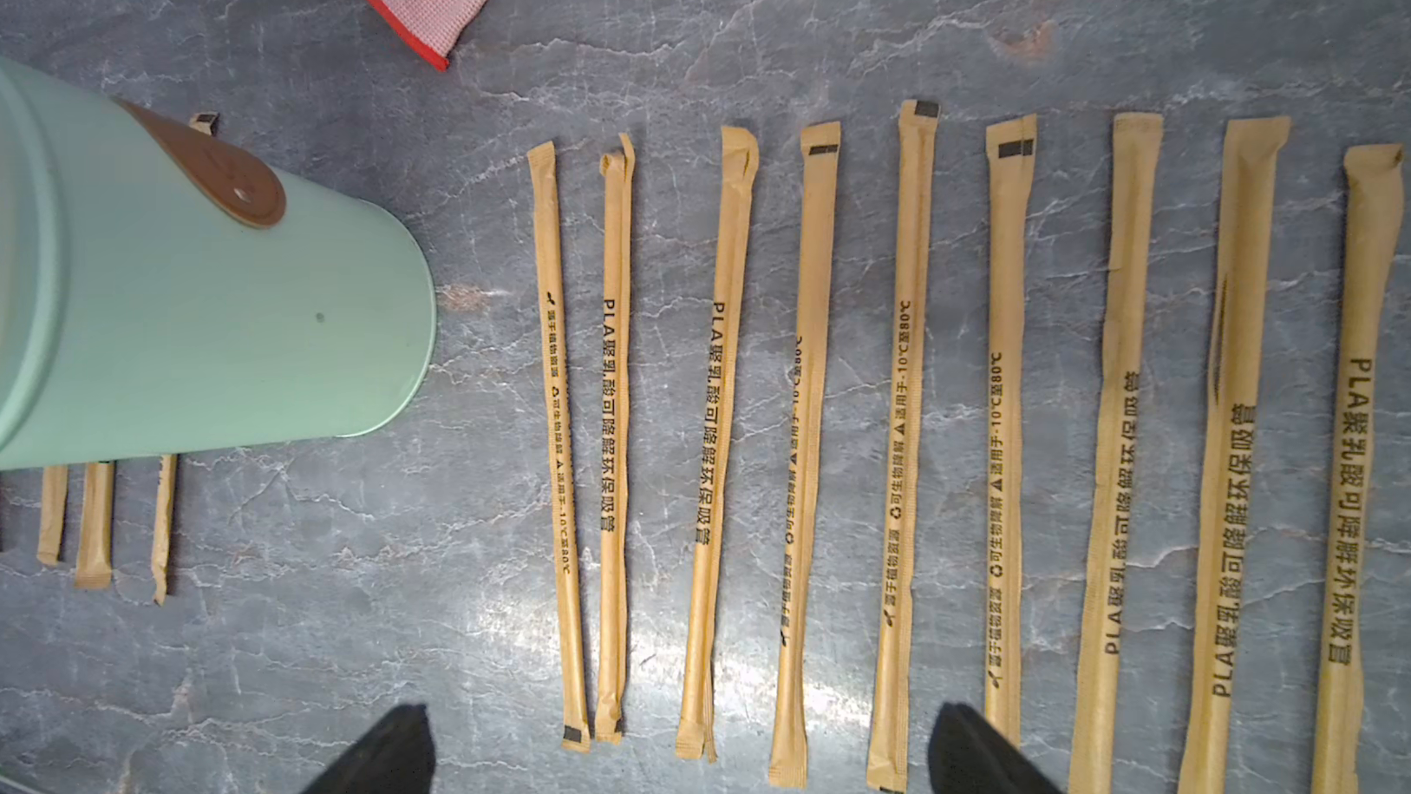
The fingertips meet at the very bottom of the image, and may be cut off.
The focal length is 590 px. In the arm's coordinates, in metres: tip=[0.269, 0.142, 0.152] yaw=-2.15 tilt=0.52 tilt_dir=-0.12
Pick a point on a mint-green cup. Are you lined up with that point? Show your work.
Mint-green cup: at (107, 323)
Going straight down, the gripper lands at: (763, 550)
Error right in the picture: about -0.151 m
Error up in the picture: about 0.070 m
Picture right, in the arm's axes = (cos(yaw), sin(yaw)) = (cos(-2.15), sin(-2.15)) = (-0.547, -0.837)
Picture up, in the arm's axes = (-sin(yaw), cos(yaw)) = (0.837, -0.547)
Move = error right * picture right + error up * picture up = -0.151 * (-0.547, -0.837) + 0.070 * (0.837, -0.547) = (0.141, 0.088) m
New position = tip + move = (0.269, 0.142) + (0.141, 0.088) = (0.410, 0.230) m
Length of the move = sqrt(0.141^2 + 0.088^2) = 0.166 m
Lined up (within 0.02 m)? 0.166 >= 0.02, so no
